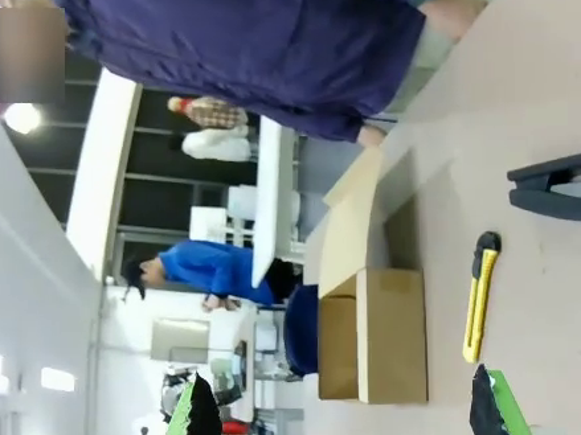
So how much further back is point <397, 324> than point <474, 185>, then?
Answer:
0.084 m.
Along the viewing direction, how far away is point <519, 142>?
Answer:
0.459 m.
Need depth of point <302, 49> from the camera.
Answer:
0.762 m.
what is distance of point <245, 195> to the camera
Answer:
5.307 m.
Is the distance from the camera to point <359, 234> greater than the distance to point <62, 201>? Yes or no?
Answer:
No.
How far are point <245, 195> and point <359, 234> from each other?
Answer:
4.651 m.
